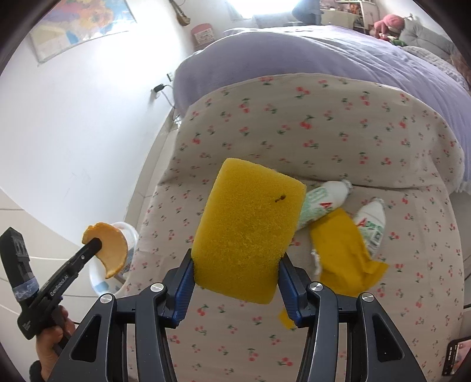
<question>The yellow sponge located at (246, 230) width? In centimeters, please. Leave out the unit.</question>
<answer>5.3</answer>
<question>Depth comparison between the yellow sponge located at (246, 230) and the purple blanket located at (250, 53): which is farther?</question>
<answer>purple blanket</answer>
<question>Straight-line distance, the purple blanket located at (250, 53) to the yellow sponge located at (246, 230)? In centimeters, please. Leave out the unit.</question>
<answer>21.7</answer>
